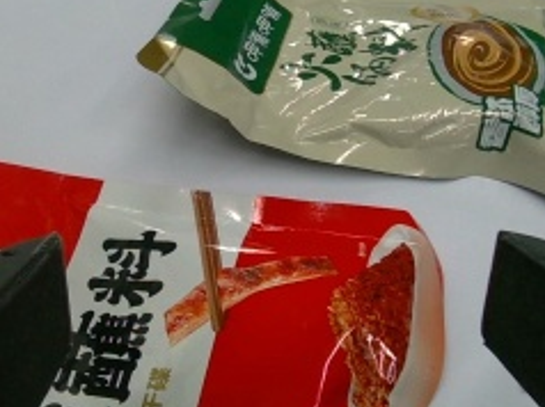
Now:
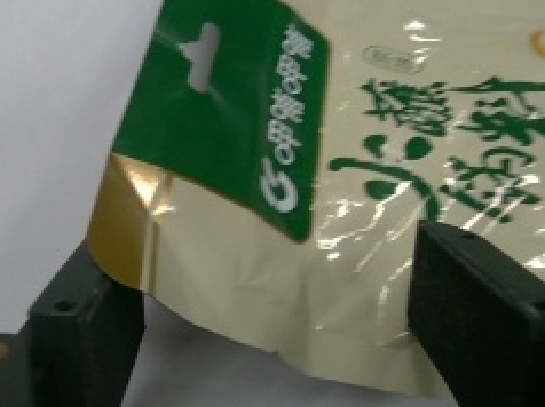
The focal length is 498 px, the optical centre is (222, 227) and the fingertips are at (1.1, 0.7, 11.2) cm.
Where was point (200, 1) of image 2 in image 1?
out of view
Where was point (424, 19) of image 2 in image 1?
[354, 4]
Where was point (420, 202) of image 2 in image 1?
[328, 80]
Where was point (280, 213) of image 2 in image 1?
[245, 79]
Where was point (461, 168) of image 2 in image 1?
[357, 68]
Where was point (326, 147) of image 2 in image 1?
[280, 58]
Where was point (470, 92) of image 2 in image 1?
[370, 34]
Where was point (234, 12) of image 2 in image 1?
out of view
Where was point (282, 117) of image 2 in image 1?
[254, 41]
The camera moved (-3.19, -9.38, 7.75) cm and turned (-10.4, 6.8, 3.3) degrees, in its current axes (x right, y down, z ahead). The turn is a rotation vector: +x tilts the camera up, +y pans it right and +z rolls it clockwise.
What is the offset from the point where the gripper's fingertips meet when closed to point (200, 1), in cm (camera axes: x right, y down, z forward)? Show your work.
Same point in image 1: out of view, so can't triangulate
Depth by eye ≈ 12.6 cm
Right of the camera = (x - centre x) × depth / focal length = (200 - 222) × 12.6 / 498 = -0.6 cm
Down from the camera = (y - centre y) × depth / focal length = (1 - 227) × 12.6 / 498 = -5.7 cm
From the fingertips = (right, down, depth) - fingertips = (-0.6, -5.7, 12.6) - (1.1, 0.7, 11.2) = (-1.7, -6.4, 1.4) cm
Between the fingers? no
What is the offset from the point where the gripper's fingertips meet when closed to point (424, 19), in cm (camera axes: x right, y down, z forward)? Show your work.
Same point in image 1: (354, 4)
Lens distortion: small
Without the rotation = (354, 4) rotated by (10.4, -6.8, -3.3) degrees = (286, -115)
Disparity in x = 286 - 424 = -138 px
Pixels from centre = 286 - 222 = 64 px
Depth = (focal length × move right - pixels from centre × move ahead) / disparity = (498 × (-3.19) - 64 × 7.75) / (-138) = (-1588.62 - 496) / (-138) = -2084.62 / (-138) = 15.1 cm
Right of the camera = (x - centre x) × depth / focal length = (424 - 222) × 15.1 / 498 = 6.1 cm
Down from the camera = (y - centre y) × depth / focal length = (19 - 227) × 15.1 / 498 = -6.3 cm
From the fingertips = (right, down, depth) - fingertips = (6.1, -6.3, 15.1) - (1.1, 0.7, 11.2) = (5.0, -7.0, 3.9) cm
Between the fingers? no
